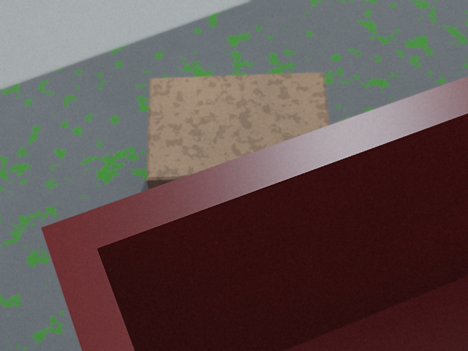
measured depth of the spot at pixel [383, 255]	10.4 in
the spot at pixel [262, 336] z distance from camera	11.0 in
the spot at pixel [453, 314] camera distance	12.1 in
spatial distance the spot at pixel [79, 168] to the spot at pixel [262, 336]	4.5 in
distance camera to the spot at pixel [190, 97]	12.2 in
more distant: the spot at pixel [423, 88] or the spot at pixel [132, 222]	the spot at pixel [423, 88]
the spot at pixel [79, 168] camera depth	13.7 in
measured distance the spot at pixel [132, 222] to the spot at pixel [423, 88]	8.2 in
